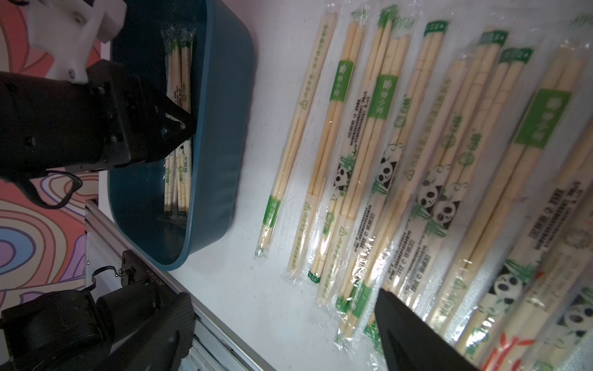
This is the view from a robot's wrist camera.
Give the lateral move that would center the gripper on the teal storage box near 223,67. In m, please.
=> Probably 0.053 m left.
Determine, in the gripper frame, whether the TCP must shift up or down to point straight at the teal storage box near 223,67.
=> It's up.
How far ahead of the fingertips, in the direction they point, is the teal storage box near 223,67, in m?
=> I'd say 0.122 m.
